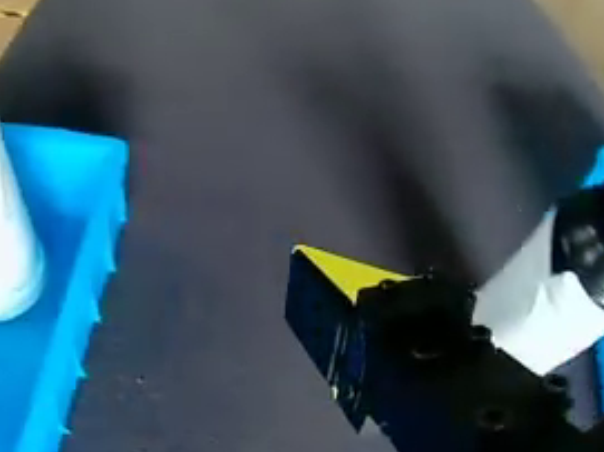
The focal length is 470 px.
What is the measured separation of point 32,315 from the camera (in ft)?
0.76

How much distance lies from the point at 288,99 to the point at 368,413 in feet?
1.09

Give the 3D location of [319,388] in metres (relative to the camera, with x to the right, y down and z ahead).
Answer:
(0.016, 0.091, 0.255)

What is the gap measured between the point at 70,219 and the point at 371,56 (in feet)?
1.04

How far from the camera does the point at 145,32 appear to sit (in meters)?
0.41

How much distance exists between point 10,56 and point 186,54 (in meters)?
0.17

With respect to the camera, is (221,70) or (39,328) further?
(221,70)

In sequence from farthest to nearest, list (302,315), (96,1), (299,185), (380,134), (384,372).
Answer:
(96,1)
(380,134)
(299,185)
(302,315)
(384,372)

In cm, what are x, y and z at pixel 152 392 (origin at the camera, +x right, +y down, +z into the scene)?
(-7.0, 9.2, 23.3)

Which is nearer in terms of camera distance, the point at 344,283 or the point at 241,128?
the point at 344,283

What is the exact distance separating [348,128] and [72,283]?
0.842ft

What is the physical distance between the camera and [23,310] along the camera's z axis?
0.23 meters

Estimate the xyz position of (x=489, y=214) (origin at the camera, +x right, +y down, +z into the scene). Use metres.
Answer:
(0.147, 0.001, 0.348)

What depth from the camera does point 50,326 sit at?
0.23 meters

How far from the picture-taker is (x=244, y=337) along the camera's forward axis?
0.865 ft

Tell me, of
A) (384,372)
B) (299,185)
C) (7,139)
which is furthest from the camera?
(299,185)

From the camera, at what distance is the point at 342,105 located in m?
0.39

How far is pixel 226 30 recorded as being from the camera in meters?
0.43

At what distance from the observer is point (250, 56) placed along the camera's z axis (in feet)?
1.34

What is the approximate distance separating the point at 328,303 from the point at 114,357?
0.18 m

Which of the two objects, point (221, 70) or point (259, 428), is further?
point (221, 70)

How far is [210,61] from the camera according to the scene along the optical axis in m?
0.40

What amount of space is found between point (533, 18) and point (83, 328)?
0.64 m
